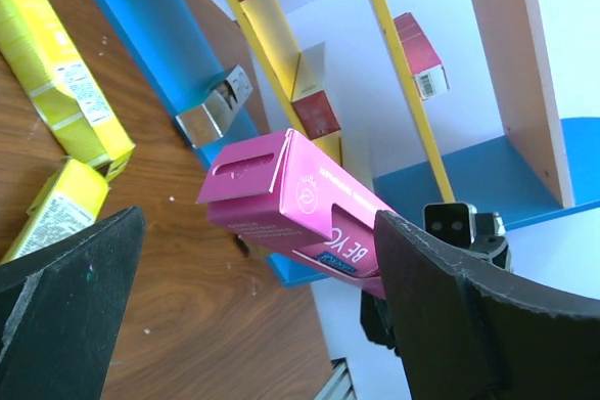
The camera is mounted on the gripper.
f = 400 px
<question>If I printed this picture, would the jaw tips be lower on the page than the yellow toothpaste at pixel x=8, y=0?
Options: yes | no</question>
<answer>yes</answer>
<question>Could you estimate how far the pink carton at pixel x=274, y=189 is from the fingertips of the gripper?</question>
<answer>16 mm</answer>
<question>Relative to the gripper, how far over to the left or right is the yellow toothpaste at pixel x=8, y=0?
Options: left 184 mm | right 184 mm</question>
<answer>left 184 mm</answer>
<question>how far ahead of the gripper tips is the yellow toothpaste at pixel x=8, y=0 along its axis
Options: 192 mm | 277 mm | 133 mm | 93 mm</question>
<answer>192 mm</answer>
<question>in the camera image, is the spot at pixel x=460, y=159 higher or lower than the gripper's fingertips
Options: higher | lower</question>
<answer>higher</answer>
